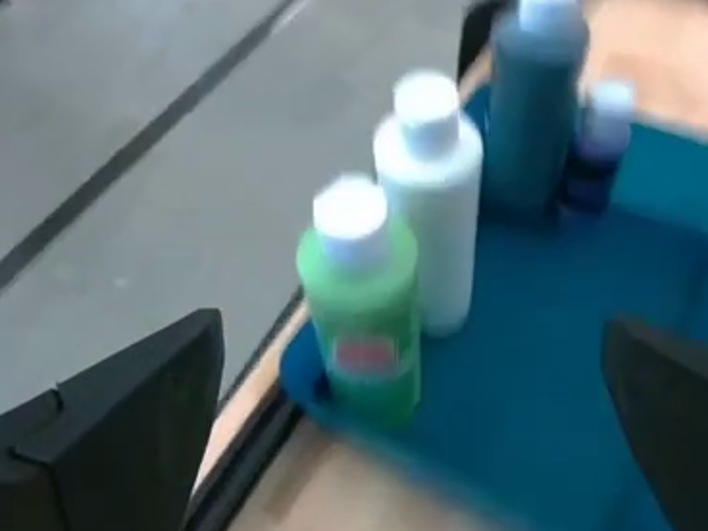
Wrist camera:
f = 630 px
Input: Suppose the image is mirrored across its horizontal midline. Is the small bottle at (541, 31) then left or right of centre?
[A] right [B] left
Output: A
Input: After rotating the image 360 degrees, is the small bottle at (541, 31) on the right or left of the cap at (349, 202)?
[A] left [B] right
Output: B
